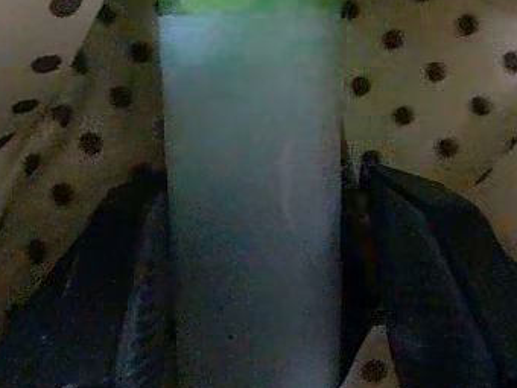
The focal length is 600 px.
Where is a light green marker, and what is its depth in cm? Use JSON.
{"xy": [253, 78], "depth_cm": 8.2}
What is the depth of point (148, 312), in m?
0.07
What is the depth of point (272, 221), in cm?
8.5
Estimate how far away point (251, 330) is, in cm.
8.7
